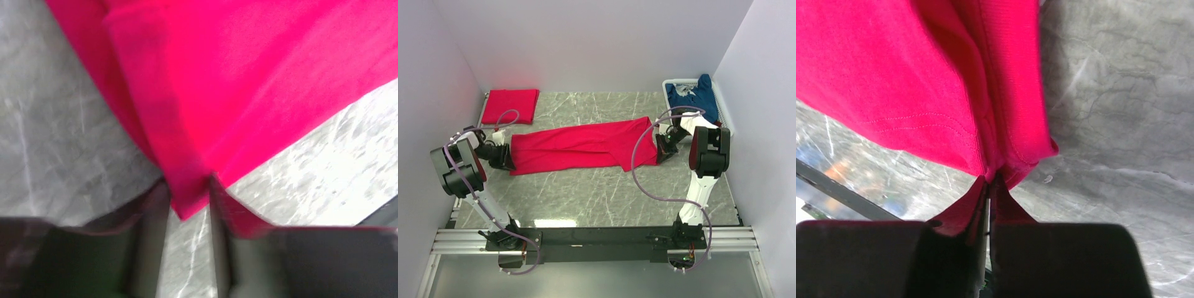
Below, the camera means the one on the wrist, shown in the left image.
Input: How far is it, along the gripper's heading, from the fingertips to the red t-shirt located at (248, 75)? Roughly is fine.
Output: About 4 centimetres.
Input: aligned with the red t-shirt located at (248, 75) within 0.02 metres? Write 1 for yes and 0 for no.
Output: 0
